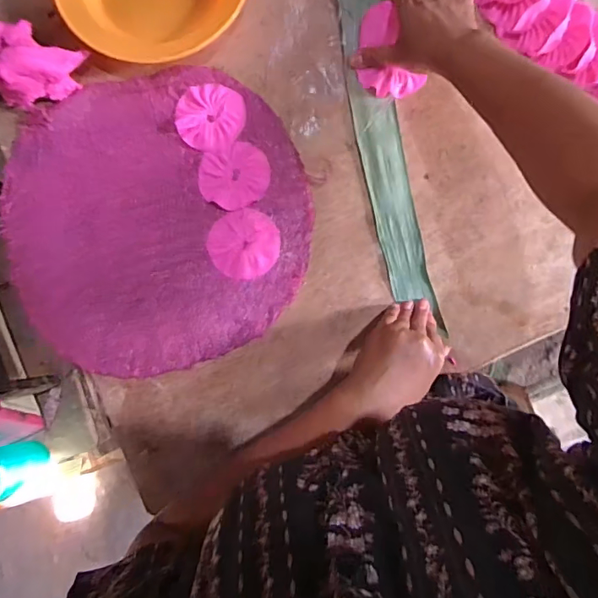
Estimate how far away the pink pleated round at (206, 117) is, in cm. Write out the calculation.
Opposite edges: (174, 117), (245, 117)
True span: about 8.2 cm
Span in pixels = 245 - 174 = 71 px
Focal length: about 480 px
Depth = focal length * true span / span in pixels = 480 * 8.2 / 71 = 55.4 cm
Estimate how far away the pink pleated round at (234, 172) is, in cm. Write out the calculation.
Opposite edges: (197, 176), (270, 176)
True span: about 8.3 cm
Span in pixels = 270 - 197 = 73 px
Depth = focal length * true span / span in pixels = 480 * 8.3 / 73 = 54.6 cm
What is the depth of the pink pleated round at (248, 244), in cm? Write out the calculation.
Opposite edges: (205, 244), (281, 244)
True span: about 8.4 cm
Span in pixels = 281 - 205 = 76 px
Depth = focal length * true span / span in pixels = 480 * 8.4 / 76 = 53.1 cm
